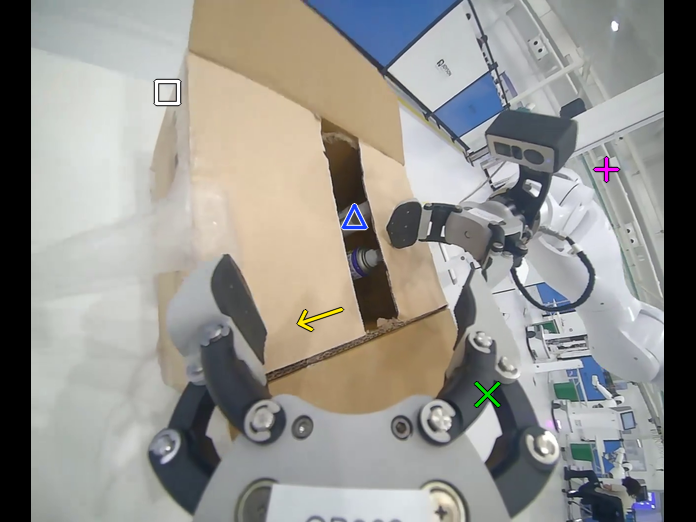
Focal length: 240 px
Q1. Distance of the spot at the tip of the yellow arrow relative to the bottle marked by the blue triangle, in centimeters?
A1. Approx. 21.2 centimetres

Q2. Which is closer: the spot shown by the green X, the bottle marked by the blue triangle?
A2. The spot shown by the green X

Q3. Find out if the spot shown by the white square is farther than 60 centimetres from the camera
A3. No

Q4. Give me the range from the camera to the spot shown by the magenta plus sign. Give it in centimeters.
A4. Approx. 462.9 centimetres

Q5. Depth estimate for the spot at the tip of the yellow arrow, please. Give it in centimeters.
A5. Approx. 16.2 centimetres

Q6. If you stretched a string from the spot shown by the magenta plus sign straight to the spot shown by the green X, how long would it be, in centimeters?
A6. Approx. 740.6 centimetres

